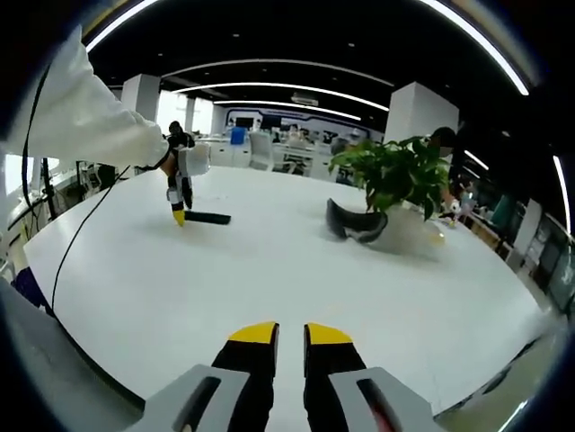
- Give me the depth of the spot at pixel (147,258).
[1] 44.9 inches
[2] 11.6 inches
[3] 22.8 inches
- [2]
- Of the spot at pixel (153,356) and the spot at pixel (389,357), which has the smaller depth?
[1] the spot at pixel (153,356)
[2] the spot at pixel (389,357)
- [1]
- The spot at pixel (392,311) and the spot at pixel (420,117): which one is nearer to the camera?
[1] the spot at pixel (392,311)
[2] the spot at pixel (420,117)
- [1]
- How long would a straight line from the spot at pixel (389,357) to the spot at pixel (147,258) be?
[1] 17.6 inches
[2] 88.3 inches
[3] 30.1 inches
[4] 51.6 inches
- [1]
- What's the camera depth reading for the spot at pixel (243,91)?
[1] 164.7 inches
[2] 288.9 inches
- [1]
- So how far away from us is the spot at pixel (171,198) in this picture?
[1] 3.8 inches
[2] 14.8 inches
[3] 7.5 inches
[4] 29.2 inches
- [2]
